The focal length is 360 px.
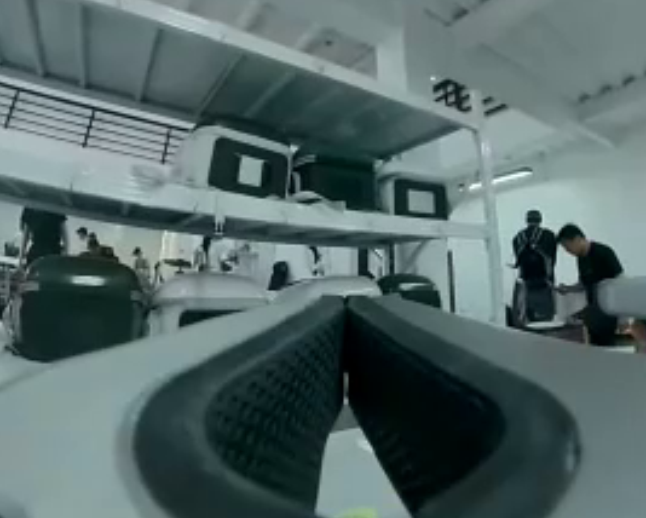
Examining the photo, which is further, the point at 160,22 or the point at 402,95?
the point at 402,95

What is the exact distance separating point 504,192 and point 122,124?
216.86 inches

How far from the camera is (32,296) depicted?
2.437 ft

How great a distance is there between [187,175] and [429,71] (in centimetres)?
161.9

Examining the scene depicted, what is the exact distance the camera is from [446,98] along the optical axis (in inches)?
168.49

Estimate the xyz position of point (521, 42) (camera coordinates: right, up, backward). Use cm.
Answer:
(149.1, 148.6, -210.1)

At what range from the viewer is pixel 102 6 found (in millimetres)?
611

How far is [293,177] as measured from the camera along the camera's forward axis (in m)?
1.06

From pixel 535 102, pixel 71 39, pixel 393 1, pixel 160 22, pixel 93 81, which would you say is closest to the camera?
pixel 160 22

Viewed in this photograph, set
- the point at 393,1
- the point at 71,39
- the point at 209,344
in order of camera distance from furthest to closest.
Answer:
the point at 393,1 > the point at 71,39 > the point at 209,344

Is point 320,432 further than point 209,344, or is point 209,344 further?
point 320,432

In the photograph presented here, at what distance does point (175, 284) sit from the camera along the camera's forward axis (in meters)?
0.92

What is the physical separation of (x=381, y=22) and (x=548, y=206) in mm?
3825

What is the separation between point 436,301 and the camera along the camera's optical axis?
4.598ft

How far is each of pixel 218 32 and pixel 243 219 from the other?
46.1cm

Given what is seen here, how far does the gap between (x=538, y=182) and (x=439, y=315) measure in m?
5.28

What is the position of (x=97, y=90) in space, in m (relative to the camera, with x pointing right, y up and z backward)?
(-0.826, 0.538, -1.094)

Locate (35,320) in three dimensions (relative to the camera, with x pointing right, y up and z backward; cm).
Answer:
(-63.6, -18.5, -74.8)

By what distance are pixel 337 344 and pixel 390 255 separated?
1.68 m

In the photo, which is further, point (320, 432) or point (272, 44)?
point (272, 44)

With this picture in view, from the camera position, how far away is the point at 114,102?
114.8 centimetres

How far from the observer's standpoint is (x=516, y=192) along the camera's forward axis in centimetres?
471.4

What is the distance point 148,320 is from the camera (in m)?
0.90
